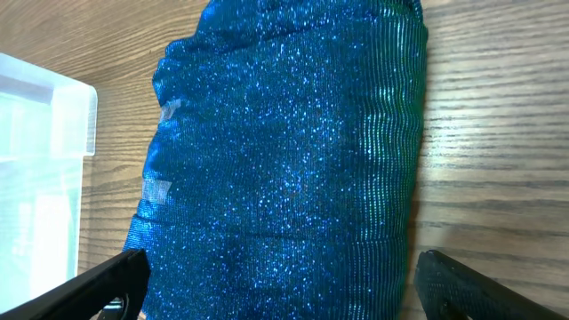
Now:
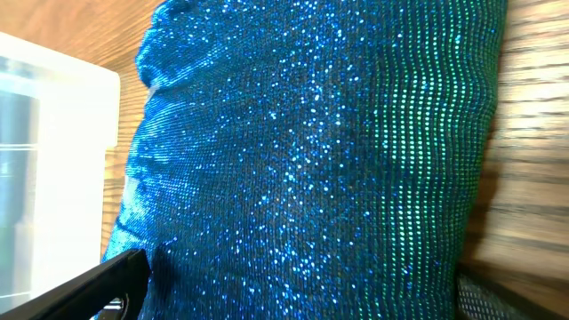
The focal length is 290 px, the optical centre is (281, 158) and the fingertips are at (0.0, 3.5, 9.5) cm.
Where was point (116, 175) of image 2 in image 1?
[94, 183]
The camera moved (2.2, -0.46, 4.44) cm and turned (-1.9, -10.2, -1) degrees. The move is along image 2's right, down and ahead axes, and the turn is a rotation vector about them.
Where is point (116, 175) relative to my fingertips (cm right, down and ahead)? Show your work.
In image 1: (94, 183)
Lens distortion: small
Without the rotation = (94, 183) rotated by (1.9, 10.2, 1) degrees = (160, 169)
Parallax in x = 160 - 116 = 44 px
Pixels from centre = 160 - 281 = -121 px
Depth = (focal length * move right - pixels from centre * move ahead) / parallax = (290 * 2.2 - (-121) * 4.44) / 44 = (638 - (-537.24)) / 44 = 1175.24 / 44 = 26.7 cm
Right of the camera ~ -15.4 cm
Down from the camera ~ 1.6 cm
Offset = (right, down, depth) - fingertips = (-15.4, 1.6, 26.7) - (0.0, 3.5, 9.5) = (-15.4, -1.9, 17.2) cm
Between the fingers? no
